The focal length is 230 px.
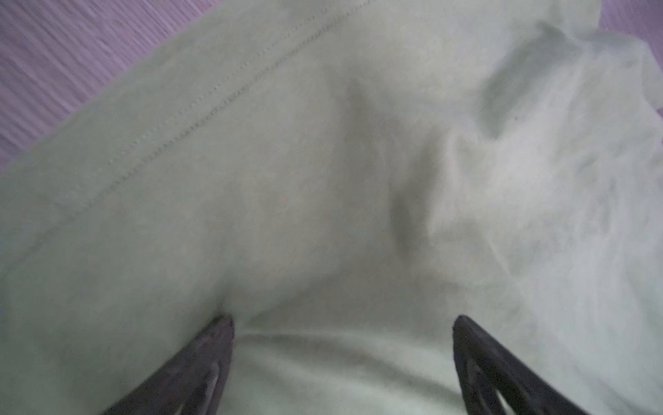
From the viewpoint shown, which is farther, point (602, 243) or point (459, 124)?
point (602, 243)

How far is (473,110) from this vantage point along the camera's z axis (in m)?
0.13

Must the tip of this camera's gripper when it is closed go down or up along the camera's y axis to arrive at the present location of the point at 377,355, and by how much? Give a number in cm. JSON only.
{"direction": "down", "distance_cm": 2.5}

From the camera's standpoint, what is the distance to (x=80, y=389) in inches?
3.36

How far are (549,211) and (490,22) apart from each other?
11.1cm

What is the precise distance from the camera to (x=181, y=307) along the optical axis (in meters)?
0.10

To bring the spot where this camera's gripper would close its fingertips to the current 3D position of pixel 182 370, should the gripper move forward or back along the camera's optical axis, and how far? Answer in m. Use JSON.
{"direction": "back", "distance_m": 0.027}

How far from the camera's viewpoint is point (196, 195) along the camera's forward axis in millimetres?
97

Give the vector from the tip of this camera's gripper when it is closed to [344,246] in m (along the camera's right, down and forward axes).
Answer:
(0.004, -0.030, 0.022)

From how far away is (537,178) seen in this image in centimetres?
13.7

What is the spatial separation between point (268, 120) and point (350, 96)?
4.1cm

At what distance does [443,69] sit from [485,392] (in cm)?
13.8

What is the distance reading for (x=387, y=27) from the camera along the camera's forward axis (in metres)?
0.12

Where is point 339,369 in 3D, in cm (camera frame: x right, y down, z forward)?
(0.1, 7.9, 11.6)

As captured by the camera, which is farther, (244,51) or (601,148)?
(601,148)

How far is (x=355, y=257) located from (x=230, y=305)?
61 millimetres

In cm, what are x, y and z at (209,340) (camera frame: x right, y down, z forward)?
(-4.4, 4.6, 8.0)

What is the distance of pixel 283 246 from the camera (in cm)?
10.8

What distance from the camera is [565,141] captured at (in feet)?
0.48

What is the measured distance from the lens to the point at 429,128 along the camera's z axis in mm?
125

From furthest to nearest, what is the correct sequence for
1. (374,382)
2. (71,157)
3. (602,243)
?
1. (602,243)
2. (374,382)
3. (71,157)

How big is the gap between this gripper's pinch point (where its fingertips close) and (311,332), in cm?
2.3

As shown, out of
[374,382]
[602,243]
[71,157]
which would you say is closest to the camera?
[71,157]

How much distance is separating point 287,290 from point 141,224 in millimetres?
64

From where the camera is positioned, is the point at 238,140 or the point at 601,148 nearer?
the point at 238,140

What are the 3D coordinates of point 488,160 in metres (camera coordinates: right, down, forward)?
(0.085, -0.021, 0.130)

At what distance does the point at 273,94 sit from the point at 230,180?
1.62 inches
